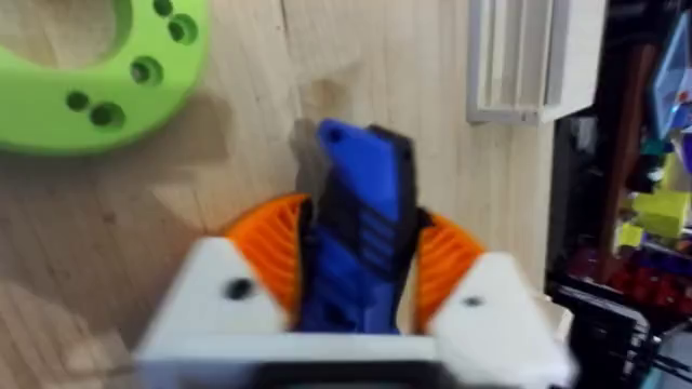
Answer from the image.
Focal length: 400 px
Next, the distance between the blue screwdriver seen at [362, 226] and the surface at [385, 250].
Best guess: 1.4 centimeters.

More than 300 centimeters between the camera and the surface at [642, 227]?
no

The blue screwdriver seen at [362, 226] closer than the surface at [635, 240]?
yes

